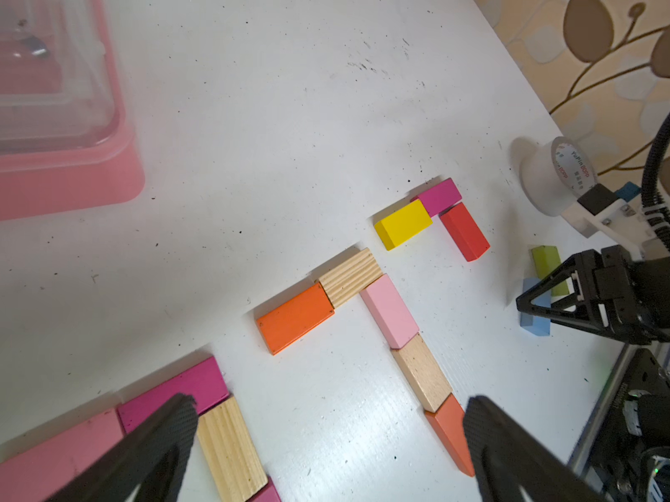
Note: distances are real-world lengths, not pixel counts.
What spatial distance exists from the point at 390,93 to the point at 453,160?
115mm

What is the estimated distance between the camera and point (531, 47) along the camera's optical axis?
52.0cm

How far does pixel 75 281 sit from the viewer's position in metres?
0.194

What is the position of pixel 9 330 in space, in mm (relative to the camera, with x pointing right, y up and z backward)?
(-207, -47, -175)

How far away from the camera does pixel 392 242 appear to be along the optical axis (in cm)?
28.1

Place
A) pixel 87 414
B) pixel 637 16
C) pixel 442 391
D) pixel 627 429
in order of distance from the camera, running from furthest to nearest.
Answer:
pixel 637 16 > pixel 627 429 > pixel 442 391 > pixel 87 414

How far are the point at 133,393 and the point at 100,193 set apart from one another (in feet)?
0.429

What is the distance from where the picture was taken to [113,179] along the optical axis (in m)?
0.184

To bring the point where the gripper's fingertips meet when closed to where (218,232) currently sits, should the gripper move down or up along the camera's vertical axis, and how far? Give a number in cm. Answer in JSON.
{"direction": "up", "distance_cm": 6.5}

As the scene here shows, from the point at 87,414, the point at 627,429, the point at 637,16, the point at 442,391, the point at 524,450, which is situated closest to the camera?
the point at 524,450

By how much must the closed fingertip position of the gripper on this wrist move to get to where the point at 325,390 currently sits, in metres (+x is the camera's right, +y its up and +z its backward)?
(-0.007, -0.059, -0.138)

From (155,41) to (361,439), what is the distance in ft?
1.266

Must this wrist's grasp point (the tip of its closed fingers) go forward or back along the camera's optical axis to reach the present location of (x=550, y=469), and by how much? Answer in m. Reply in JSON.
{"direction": "back", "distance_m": 0.032}

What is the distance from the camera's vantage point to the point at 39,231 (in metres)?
0.194

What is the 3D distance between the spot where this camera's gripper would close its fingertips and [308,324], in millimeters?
135

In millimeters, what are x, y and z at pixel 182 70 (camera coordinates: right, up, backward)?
(-146, 162, -266)

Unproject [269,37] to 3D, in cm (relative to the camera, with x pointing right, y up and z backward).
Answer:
(-7.3, 22.6, -31.4)

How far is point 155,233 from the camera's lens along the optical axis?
0.220 meters

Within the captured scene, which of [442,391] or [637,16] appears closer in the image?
[442,391]

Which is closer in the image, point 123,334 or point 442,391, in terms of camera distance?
point 123,334

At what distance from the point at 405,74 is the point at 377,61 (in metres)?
0.044

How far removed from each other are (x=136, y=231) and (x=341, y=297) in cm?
17.1

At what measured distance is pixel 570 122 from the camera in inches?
20.46

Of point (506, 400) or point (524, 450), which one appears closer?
point (524, 450)

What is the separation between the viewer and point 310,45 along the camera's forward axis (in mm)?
333

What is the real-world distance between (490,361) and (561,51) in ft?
1.740

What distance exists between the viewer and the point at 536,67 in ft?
1.727
